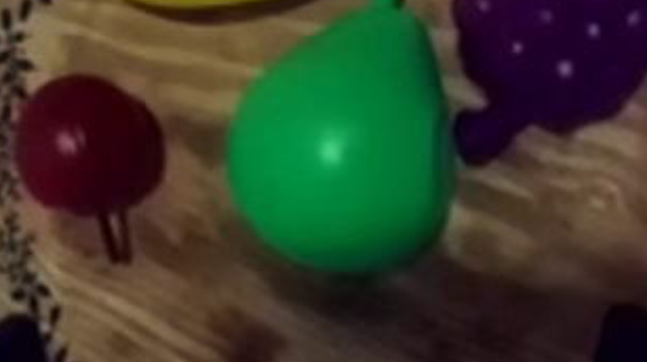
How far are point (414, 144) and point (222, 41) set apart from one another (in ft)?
0.359

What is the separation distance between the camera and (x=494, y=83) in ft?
0.773

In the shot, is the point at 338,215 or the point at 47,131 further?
the point at 47,131

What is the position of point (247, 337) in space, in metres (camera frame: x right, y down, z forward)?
(-0.028, 0.058, 0.298)

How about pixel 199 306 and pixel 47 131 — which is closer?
pixel 47 131

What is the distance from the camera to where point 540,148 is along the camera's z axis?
10.53 inches

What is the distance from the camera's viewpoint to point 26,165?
27.6cm

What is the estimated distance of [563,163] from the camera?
0.867ft

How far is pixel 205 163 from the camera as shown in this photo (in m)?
0.307

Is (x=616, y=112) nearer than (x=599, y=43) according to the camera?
No

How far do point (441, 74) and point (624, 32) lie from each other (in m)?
0.072

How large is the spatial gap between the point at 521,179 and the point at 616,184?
3.2cm

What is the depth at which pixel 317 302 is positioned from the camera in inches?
11.46

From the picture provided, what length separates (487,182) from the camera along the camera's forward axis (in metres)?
0.273

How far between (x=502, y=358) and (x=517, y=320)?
1.4 cm

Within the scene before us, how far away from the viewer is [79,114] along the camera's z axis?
0.274 metres

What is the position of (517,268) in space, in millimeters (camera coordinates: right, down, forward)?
(65, 29, 268)

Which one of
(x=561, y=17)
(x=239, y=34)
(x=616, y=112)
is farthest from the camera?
(x=239, y=34)

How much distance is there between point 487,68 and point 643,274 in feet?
0.286

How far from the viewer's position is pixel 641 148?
0.831 feet

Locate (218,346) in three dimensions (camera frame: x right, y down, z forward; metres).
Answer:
(-0.039, 0.062, 0.300)

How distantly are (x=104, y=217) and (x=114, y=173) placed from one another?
0.028m

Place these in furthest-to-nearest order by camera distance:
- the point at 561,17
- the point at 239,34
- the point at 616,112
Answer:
the point at 239,34, the point at 616,112, the point at 561,17
